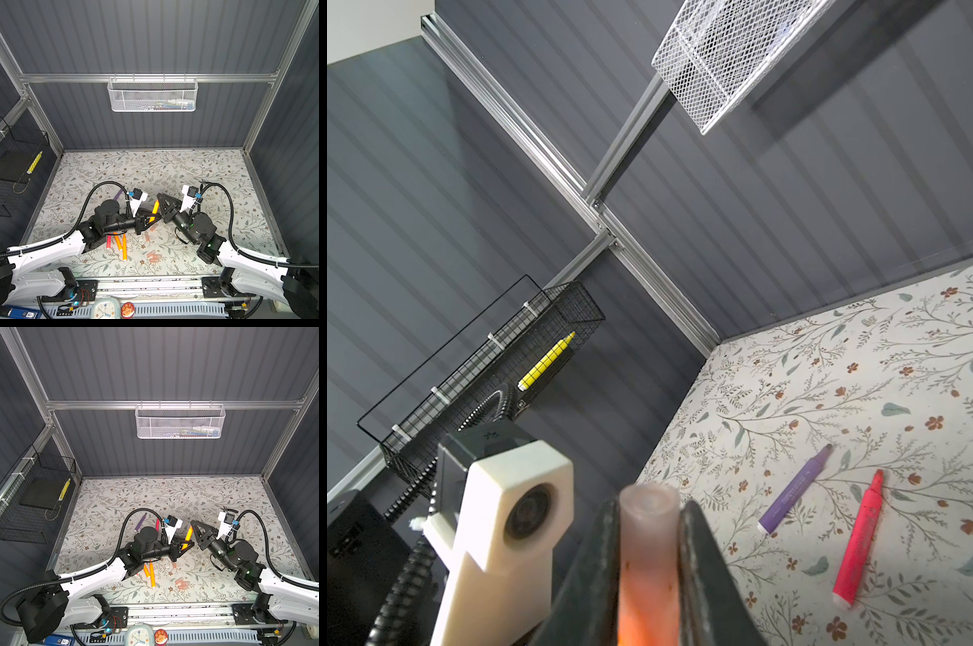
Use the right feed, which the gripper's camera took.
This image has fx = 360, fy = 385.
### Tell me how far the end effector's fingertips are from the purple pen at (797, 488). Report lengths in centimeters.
38.3 cm

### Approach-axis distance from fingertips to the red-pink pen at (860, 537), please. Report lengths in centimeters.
14.0 cm

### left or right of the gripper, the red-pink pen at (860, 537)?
right

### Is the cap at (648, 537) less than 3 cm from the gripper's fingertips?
yes

